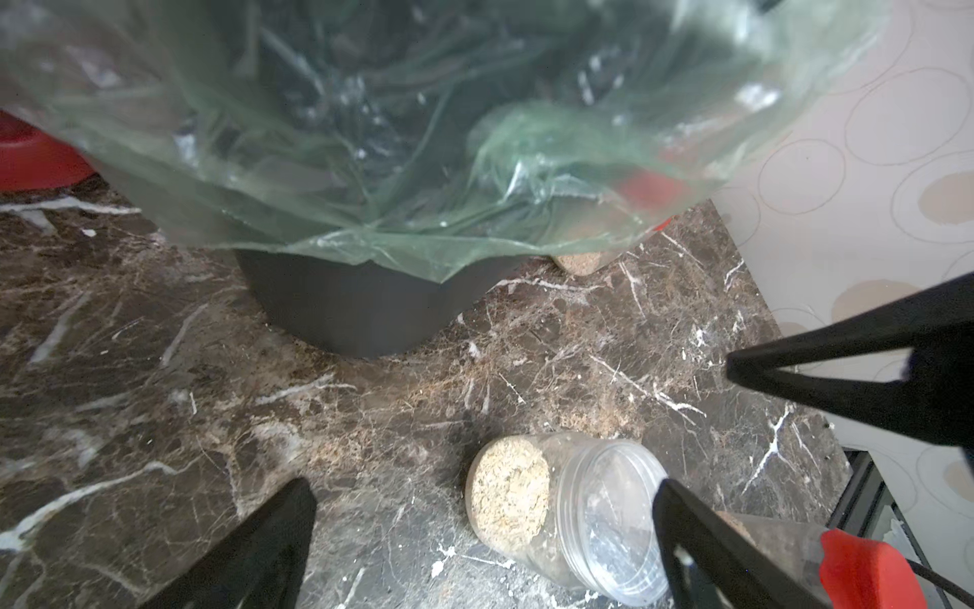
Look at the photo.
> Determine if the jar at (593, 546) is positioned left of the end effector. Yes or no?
No.
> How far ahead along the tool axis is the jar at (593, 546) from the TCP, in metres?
0.026 m.
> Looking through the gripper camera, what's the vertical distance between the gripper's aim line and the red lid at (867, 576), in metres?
0.169 m down.
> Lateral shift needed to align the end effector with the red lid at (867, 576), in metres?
0.260 m to the right.
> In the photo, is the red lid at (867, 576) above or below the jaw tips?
Below.
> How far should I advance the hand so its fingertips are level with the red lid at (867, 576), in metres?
0.065 m.
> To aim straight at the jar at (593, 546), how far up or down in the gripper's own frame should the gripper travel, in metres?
0.068 m down.
